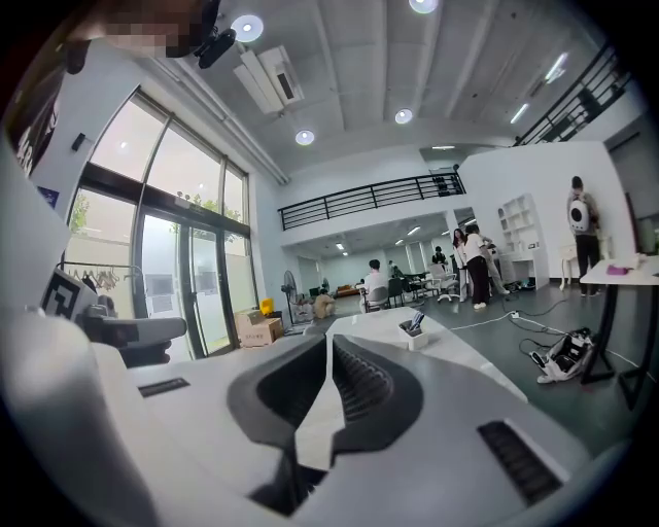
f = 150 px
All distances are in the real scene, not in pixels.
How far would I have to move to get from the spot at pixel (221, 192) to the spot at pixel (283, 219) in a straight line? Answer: Approximately 2.27 m.
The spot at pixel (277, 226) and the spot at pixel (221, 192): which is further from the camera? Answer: The spot at pixel (277, 226) sits farther back.
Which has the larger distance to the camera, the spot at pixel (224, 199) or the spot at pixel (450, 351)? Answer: It's the spot at pixel (224, 199).
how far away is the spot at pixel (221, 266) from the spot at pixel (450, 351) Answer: I get 3.38 m.
